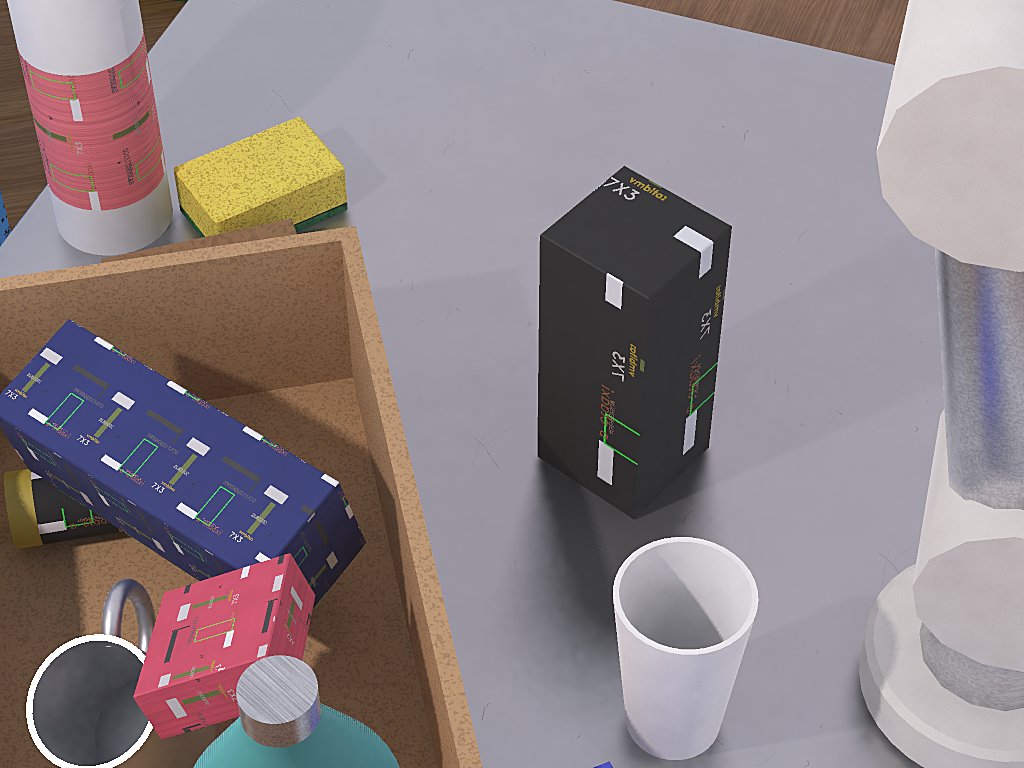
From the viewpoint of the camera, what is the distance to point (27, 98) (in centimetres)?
247.5

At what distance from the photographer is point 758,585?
119.3 centimetres

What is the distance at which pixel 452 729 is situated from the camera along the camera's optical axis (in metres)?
0.99

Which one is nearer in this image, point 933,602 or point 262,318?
point 933,602

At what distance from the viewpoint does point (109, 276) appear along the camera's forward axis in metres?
1.19

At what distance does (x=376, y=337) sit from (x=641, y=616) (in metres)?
0.21

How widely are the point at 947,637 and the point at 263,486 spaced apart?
351mm

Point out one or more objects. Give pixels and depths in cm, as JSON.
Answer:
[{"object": "sponge", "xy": [263, 182], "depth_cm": 136.0}]

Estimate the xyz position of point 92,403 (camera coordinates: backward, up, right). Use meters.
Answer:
(-1.125, -0.010, -0.223)

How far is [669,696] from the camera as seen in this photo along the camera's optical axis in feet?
3.48

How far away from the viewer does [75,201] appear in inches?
52.70

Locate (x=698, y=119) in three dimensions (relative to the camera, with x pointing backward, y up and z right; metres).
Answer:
(-1.459, 0.182, 0.129)

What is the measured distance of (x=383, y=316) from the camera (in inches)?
52.51

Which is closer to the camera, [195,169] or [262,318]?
[262,318]

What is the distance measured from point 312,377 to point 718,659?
363 millimetres

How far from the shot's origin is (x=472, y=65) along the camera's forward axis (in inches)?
58.96

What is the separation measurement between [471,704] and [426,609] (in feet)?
0.41

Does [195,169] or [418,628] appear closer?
[418,628]
